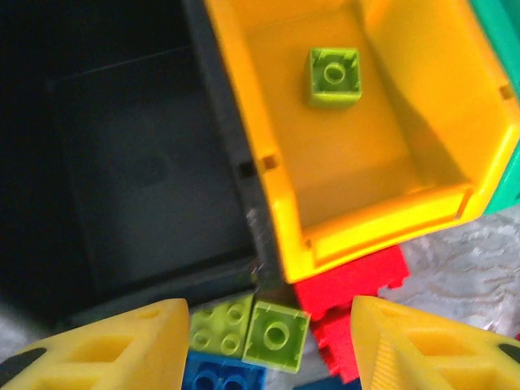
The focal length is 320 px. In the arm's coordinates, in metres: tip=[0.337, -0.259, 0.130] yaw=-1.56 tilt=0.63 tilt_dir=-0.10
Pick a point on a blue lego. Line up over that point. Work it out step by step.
Blue lego: pixel (208, 371)
Going straight down, the gripper lands at: (257, 288)
Error right in the image ≈ -0.025 m
Error up in the image ≈ -0.046 m
Image right, in the arm's axes = (cos(yaw), sin(yaw)) = (cos(-1.56), sin(-1.56)) = (0.011, -1.000)
Image up, in the arm's axes = (-sin(yaw), cos(yaw)) = (1.000, 0.011)
Move = error right × image right + error up × image up = -0.025 × (0.011, -1.000) + (-0.046) × (1.000, 0.011) = (-0.046, 0.024) m
Target = tip + move = (0.337, -0.259) + (-0.046, 0.024) = (0.291, -0.235) m
Length of the move = √((-0.046)² + 0.024²) = 0.052 m
Lined up before the move (within 0.02 m)? 0.052 ≥ 0.02, so no
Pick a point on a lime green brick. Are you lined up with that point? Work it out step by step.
Lime green brick: pixel (277, 333)
Going straight down, the gripper lands at: (257, 288)
Error right in the image ≈ 0.013 m
Error up in the image ≈ -0.026 m
Image right, in the arm's axes = (cos(yaw), sin(yaw)) = (cos(-1.56), sin(-1.56)) = (0.011, -1.000)
Image up, in the arm's axes = (-sin(yaw), cos(yaw)) = (1.000, 0.011)
Move = error right × image right + error up × image up = 0.013 × (0.011, -1.000) + (-0.026) × (1.000, 0.011) = (-0.026, -0.013) m
Target = tip + move = (0.337, -0.259) + (-0.026, -0.013) = (0.311, -0.272) m
Length of the move = √((-0.026)² + (-0.013)²) = 0.029 m
Lined up (within 0.02 m)? 0.029 ≥ 0.02, so no
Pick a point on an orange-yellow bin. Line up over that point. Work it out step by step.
Orange-yellow bin: pixel (405, 164)
Going straight down, the gripper lands at: (257, 288)
Error right in the image ≈ 0.101 m
Error up in the image ≈ 0.077 m
Image right, in the arm's axes = (cos(yaw), sin(yaw)) = (cos(-1.56), sin(-1.56)) = (0.011, -1.000)
Image up, in the arm's axes = (-sin(yaw), cos(yaw)) = (1.000, 0.011)
Move = error right × image right + error up × image up = 0.101 × (0.011, -1.000) + 0.077 × (1.000, 0.011) = (0.078, -0.100) m
Target = tip + move = (0.337, -0.259) + (0.078, -0.100) = (0.415, -0.359) m
Length of the move = √(0.078² + (-0.100)²) = 0.127 m
Lined up before the move (within 0.02 m)? 0.127 ≥ 0.02, so no
